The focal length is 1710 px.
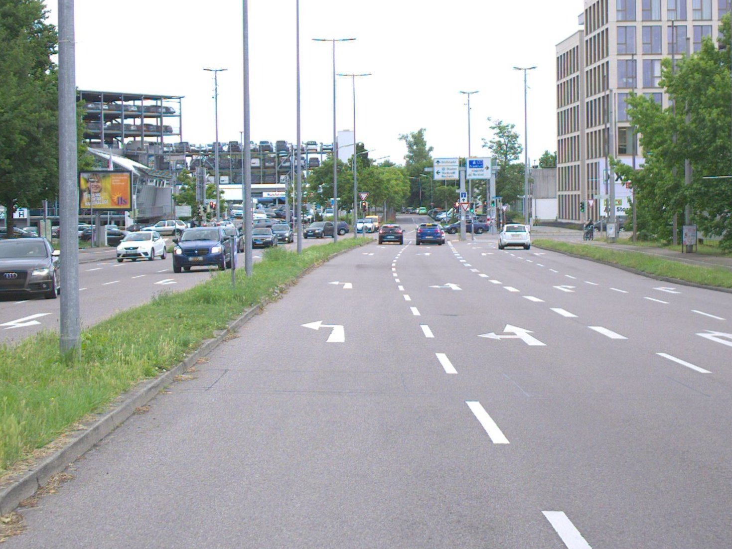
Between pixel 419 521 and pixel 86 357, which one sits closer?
pixel 419 521

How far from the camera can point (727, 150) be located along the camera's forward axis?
237 ft

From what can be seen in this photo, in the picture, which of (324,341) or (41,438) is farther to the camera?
(324,341)

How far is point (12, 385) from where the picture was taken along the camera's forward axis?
13.9 meters

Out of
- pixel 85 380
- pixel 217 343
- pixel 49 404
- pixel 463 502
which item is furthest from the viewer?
pixel 217 343

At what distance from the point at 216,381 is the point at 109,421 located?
15.1 feet

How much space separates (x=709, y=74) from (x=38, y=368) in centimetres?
6359

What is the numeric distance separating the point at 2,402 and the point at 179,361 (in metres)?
4.51

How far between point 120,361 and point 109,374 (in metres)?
2.02

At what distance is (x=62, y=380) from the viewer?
49.1 feet

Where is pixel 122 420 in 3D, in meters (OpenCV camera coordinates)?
(-1.84, 1.09, 12.87)

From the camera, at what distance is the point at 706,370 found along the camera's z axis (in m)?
19.6

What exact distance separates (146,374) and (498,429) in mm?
3653

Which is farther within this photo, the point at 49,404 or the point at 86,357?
the point at 86,357

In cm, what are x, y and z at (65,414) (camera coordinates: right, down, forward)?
(-208, 96, 1184)

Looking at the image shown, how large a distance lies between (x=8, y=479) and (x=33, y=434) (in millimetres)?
1213

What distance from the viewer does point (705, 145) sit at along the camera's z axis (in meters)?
73.2

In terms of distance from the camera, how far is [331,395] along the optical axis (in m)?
15.9

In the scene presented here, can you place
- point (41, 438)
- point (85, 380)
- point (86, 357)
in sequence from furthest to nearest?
point (86, 357), point (85, 380), point (41, 438)

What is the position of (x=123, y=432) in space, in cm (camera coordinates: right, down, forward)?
(-181, 117, 1279)

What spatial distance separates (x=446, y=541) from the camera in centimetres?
867

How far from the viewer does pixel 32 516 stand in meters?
9.09

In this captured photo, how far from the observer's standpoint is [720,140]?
72.5 meters
